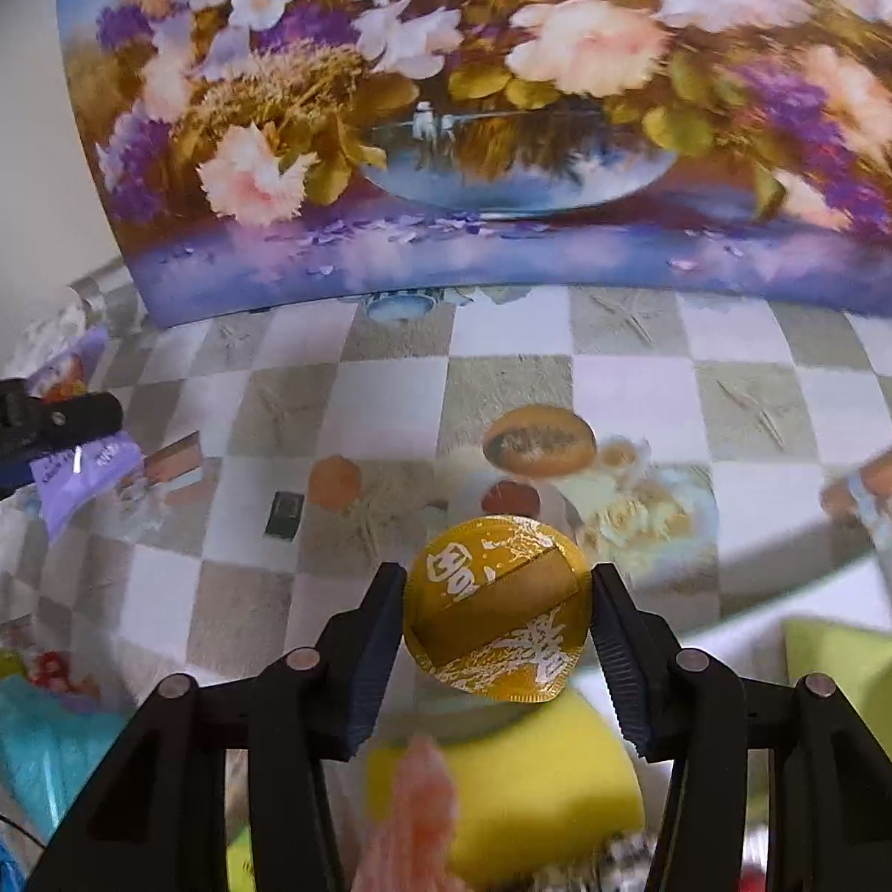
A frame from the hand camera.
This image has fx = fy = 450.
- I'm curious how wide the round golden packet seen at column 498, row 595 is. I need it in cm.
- 4.8 cm
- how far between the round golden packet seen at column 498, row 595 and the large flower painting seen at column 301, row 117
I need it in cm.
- 25.5 cm
